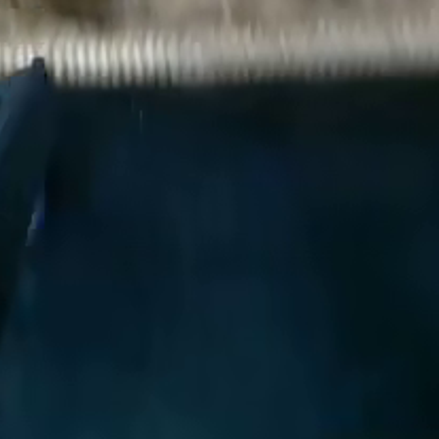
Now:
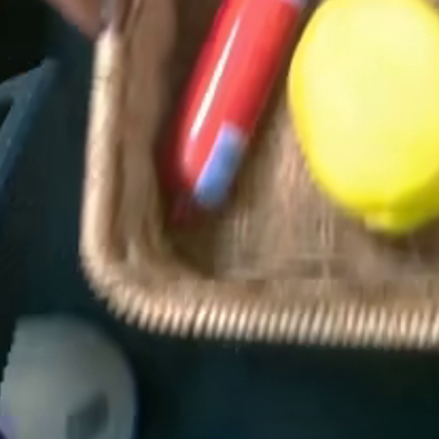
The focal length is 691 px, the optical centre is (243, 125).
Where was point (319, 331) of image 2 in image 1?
[190, 60]
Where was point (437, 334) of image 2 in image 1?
[322, 49]
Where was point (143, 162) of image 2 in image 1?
out of view
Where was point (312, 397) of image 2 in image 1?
[222, 149]
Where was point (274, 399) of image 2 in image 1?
[183, 155]
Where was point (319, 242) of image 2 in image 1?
out of view
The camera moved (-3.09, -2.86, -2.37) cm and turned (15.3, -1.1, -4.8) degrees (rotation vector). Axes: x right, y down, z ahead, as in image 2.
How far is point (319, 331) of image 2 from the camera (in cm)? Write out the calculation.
Same point in image 1: (190, 60)
Lens distortion: small
Without the rotation = (190, 60) rotated by (-15.3, 1.1, 4.8) degrees = (201, 242)
Shift in x = 201 - 319 = -118 px
Pixels from centre = 201 - 243 = -42 px
Depth = (focal length * move right - pixels from centre * move ahead) / shift = (691 * (-3.09) - (-42) * (-2.37)) / (-118) = (-2135.19 - 99.54) / (-118) = -2234.73 / (-118) = 18.9 cm
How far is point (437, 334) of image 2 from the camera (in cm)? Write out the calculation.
Same point in image 1: (322, 49)
Lens distortion: small
Without the rotation = (322, 49) rotated by (-15.3, 1.1, 4.8) degrees = (335, 242)
Shift in x = 335 - 437 = -102 px
Pixels from centre = 335 - 243 = 92 px
Depth = (focal length * move right - pixels from centre * move ahead) / shift = (691 * (-3.09) - 92 * (-2.37)) / (-102) = (-2135.19 - (-218.04)) / (-102) = -1917.15 / (-102) = 18.8 cm
